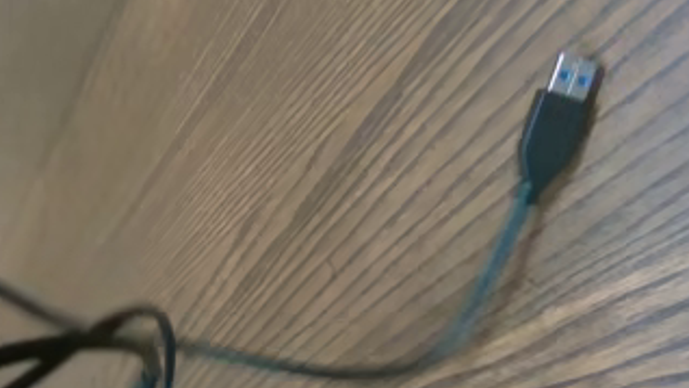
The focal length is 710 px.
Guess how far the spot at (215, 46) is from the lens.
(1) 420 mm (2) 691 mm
(1) 420 mm
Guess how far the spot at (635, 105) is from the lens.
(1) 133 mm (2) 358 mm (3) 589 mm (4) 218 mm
(4) 218 mm
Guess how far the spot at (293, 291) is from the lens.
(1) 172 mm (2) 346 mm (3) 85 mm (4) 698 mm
(2) 346 mm
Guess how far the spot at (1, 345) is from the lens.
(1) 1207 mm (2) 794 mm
(2) 794 mm
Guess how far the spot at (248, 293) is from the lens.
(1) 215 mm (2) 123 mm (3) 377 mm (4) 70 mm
(3) 377 mm
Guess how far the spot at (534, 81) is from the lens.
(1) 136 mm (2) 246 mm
(2) 246 mm
